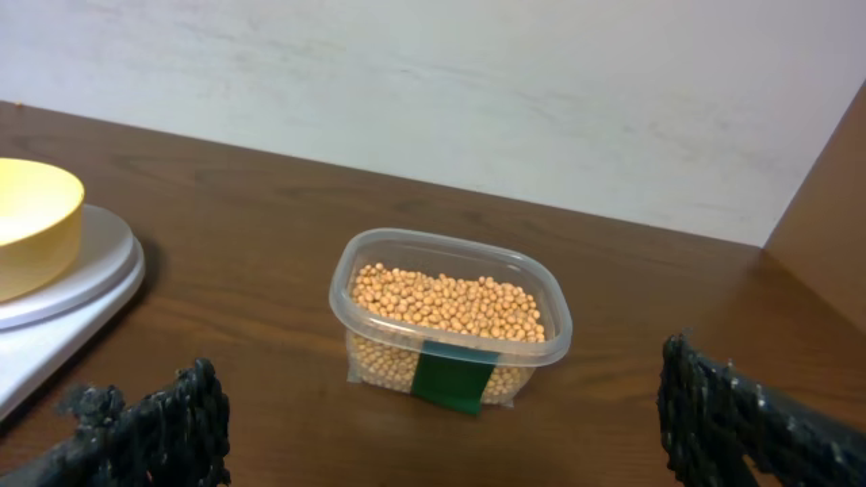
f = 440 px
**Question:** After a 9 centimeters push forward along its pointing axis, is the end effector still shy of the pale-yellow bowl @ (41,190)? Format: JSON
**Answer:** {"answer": true}

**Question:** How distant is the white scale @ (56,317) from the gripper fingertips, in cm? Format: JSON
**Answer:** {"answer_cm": 28.8}

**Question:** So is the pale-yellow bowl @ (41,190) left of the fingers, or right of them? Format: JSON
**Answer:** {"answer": "left"}

